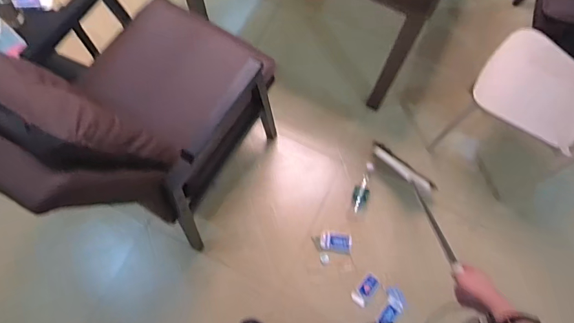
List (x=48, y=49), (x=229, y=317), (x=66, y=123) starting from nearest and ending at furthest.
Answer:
1. (x=66, y=123)
2. (x=48, y=49)
3. (x=229, y=317)

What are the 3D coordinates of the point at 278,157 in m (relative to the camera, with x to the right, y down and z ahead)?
(-0.038, -0.015, 1.753)

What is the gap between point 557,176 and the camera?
6.120 ft

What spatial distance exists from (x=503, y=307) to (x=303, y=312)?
0.998m

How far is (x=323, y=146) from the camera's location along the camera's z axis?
1.768 meters

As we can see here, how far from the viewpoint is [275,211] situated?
5.600 feet

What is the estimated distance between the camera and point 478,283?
75.4 centimetres

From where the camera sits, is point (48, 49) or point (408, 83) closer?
point (48, 49)

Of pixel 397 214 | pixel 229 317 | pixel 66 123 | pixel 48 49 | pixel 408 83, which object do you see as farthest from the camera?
pixel 408 83

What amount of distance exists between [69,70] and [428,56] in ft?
4.926

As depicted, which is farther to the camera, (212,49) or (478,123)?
(478,123)

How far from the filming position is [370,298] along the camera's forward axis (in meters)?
1.595

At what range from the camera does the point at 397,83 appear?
6.542ft

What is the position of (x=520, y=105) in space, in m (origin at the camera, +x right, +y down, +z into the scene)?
(0.831, -0.199, 1.446)

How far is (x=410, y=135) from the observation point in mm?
1876

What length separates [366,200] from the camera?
67.04 inches

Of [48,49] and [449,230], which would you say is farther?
[449,230]

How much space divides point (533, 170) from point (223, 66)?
5.081 feet

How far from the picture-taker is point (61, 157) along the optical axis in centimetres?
66.1

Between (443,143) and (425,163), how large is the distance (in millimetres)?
119

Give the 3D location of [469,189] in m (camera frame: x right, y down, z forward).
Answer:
(0.838, 0.129, 1.860)

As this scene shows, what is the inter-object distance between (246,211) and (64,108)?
3.454 feet

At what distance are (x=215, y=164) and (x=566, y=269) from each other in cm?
174.9
